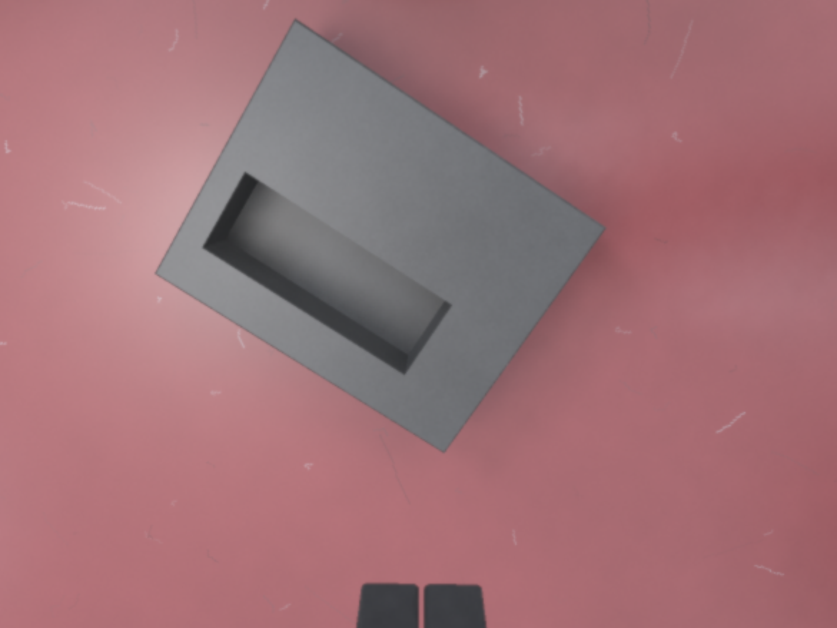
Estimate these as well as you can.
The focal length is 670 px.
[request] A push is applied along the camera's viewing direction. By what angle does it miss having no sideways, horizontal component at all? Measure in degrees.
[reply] Around 13°
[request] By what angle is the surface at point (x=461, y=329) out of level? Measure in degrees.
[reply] Around 0°
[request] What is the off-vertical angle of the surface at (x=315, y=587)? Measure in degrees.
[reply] Around 90°
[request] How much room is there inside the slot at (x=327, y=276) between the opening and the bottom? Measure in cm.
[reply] Around 1.6 centimetres
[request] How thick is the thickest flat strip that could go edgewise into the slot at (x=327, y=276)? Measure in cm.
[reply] Around 1.9 centimetres
